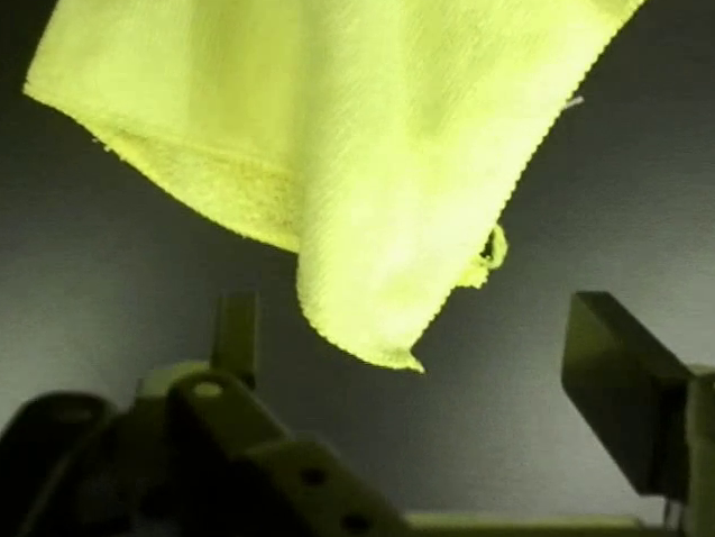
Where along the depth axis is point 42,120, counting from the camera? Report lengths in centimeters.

That's 27.2cm.

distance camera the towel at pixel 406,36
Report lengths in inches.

About 9.9in.

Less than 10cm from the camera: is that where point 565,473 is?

No

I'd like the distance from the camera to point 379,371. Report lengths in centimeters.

It's 29.1cm away.

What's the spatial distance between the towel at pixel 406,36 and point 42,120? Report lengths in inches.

Looks like 5.0in.

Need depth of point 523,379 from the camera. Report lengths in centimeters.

Roughly 28.8cm.

